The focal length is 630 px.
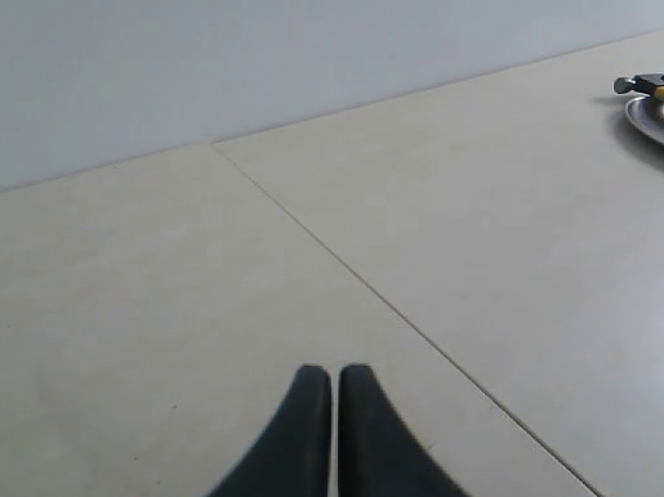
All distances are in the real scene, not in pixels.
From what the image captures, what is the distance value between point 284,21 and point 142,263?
29.2cm

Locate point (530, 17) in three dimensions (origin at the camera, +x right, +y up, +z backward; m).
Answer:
(0.277, 0.323, -0.885)

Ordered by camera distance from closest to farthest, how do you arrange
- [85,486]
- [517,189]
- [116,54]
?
[85,486] → [116,54] → [517,189]

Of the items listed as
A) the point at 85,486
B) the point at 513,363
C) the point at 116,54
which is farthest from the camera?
the point at 116,54

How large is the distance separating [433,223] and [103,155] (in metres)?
0.323

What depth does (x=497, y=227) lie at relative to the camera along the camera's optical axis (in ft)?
1.994

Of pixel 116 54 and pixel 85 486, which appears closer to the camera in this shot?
pixel 85 486

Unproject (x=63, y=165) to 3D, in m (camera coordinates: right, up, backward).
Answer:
(-0.248, 0.077, -0.597)

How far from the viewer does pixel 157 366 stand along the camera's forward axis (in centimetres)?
44.1

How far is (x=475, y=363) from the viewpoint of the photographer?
1.529ft

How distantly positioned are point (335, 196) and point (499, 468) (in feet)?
1.019

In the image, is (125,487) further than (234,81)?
No

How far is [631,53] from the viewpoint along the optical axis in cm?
104.3

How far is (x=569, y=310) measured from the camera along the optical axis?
1.711 ft

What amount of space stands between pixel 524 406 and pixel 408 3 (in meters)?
0.491

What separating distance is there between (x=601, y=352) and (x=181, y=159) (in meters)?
0.432

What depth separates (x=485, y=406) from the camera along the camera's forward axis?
436mm

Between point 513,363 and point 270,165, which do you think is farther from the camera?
point 270,165

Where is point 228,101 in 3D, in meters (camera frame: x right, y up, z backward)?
(-0.107, 0.154, -0.665)

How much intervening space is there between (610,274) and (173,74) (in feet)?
1.451

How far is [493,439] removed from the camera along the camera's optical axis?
414 millimetres

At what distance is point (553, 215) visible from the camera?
2.078 feet

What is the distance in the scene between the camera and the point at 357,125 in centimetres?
74.9
